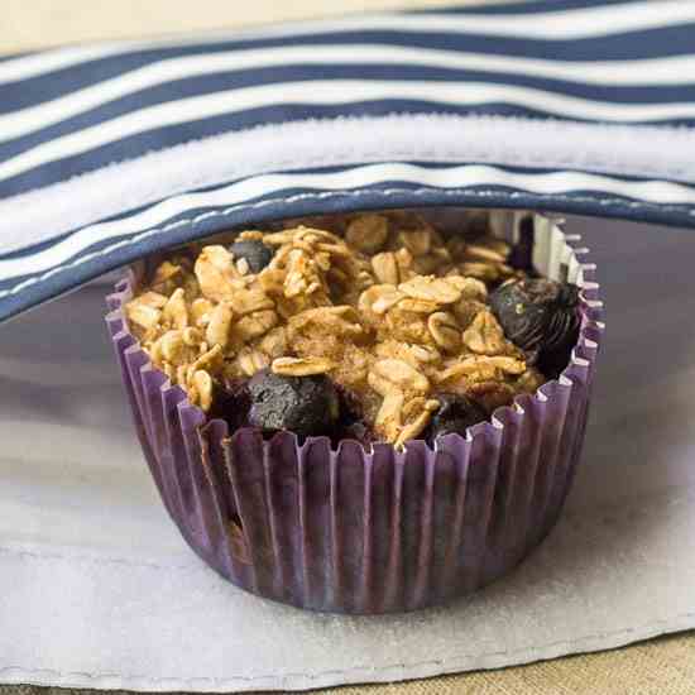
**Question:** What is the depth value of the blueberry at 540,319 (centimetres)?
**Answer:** Around 26.6 centimetres.

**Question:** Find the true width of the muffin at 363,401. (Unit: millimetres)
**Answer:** Close to 65 millimetres.

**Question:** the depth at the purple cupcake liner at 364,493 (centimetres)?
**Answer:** 25.0 centimetres from the camera.

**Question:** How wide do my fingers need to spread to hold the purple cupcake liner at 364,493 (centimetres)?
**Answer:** About 5.9 centimetres across.

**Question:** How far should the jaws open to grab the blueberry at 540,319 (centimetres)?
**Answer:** About 1.2 centimetres across.

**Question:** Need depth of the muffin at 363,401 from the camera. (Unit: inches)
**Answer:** Roughly 10.2 inches from the viewpoint.

